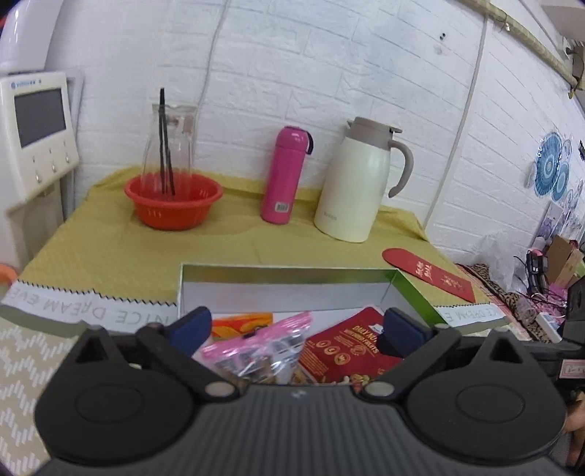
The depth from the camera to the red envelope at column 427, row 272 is 53 centimeters.
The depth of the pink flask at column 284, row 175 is 52 centimeters.
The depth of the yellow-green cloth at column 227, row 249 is 43 centimeters.
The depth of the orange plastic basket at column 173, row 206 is 38 centimeters.
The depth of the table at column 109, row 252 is 33 centimeters.
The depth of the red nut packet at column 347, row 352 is 25 centimeters.
